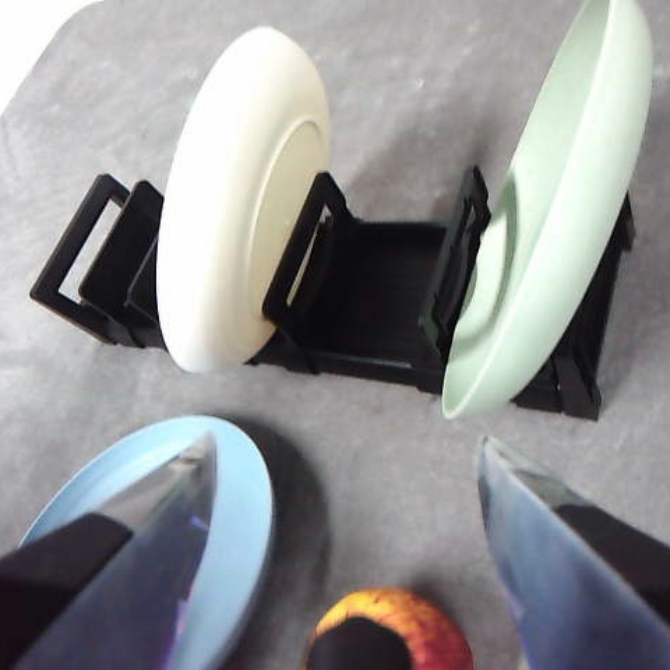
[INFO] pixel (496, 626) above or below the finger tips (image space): below
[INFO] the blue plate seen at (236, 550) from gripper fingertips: 11.0in
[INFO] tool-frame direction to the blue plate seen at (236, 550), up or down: down
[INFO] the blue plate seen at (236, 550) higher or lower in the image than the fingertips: lower
